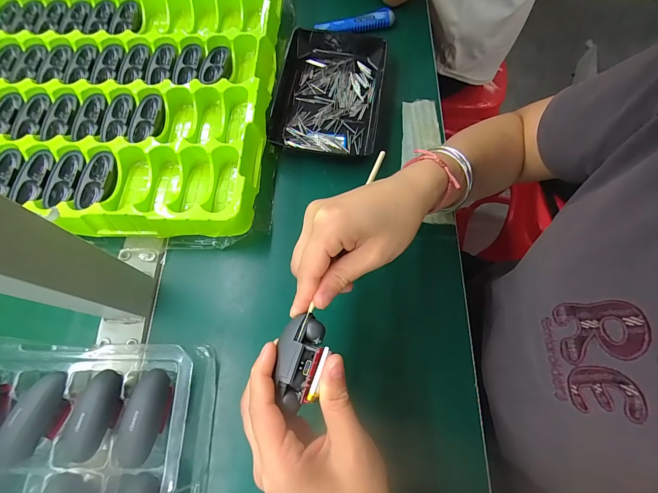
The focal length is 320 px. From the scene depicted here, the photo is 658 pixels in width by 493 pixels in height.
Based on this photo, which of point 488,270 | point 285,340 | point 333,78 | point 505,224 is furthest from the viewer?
point 505,224

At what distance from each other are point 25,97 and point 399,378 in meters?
0.513

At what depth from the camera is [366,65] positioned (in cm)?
41.9

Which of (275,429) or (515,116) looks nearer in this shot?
(275,429)

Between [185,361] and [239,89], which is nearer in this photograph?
[185,361]

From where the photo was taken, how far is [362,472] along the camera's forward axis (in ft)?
0.616

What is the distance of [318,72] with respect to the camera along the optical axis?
414 mm

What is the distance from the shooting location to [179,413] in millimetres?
252

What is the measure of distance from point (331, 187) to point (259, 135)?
0.304 feet

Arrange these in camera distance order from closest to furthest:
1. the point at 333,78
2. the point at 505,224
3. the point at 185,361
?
the point at 185,361
the point at 333,78
the point at 505,224

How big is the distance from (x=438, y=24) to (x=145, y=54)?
17.49 inches

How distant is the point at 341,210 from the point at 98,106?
1.051ft

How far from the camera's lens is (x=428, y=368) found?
0.363 metres

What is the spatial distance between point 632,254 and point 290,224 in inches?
10.80

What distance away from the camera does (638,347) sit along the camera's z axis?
7.17 inches

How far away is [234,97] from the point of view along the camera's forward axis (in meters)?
0.347

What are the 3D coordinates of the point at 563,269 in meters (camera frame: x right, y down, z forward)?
(0.162, 0.016, 0.225)

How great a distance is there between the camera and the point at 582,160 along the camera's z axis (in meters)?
0.272

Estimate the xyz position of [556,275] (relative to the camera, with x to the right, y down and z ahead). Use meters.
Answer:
(0.159, 0.020, 0.227)

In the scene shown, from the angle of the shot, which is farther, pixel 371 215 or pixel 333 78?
pixel 333 78

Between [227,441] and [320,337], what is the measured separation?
0.141 m

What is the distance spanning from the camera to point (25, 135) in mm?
325

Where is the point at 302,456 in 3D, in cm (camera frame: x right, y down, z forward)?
(-1.5, 12.0, 18.6)
